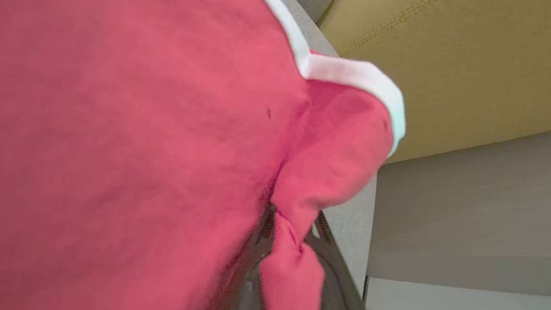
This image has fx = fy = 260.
1. Depth of the spot at pixel x=468, y=25 from the viewer? Spell it out.
thirty centimetres
2. As seen in the photo, which lies farther from the camera: the spot at pixel x=431, y=96 or the spot at pixel x=485, y=32?
the spot at pixel x=431, y=96
3. How much is the distance from the spot at pixel x=431, y=96 to the spot at pixel x=548, y=174? Spell it out.
twenty-five centimetres
4. So is the spot at pixel x=537, y=80 further from the camera than 21 centimetres, would you say? Yes or no?
yes
5. Checking: how far is the spot at pixel x=484, y=180 from the spot at pixel x=537, y=80? Spell it out.
twenty centimetres
